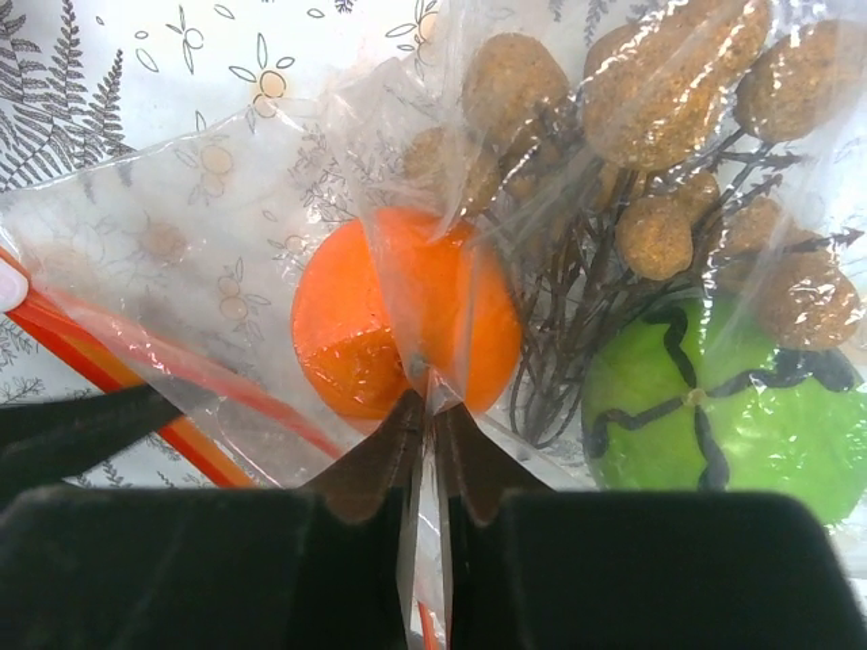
Q: In this photo, which edge of the green ball at (725, 421) faces toward the orange fruit at (408, 332): right or left? Format: JSON
A: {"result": "left"}
Q: Would moving the orange fruit at (408, 332) rightward in the camera view bring it horizontally closer to the green ball at (725, 421)? Format: JSON
A: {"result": "yes"}
